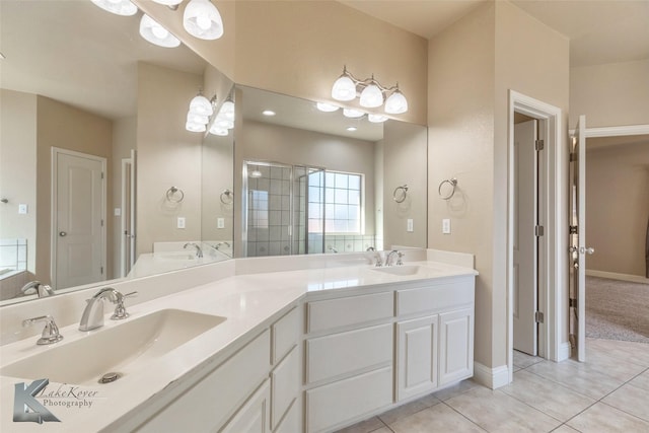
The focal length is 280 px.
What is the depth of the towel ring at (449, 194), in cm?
234.4
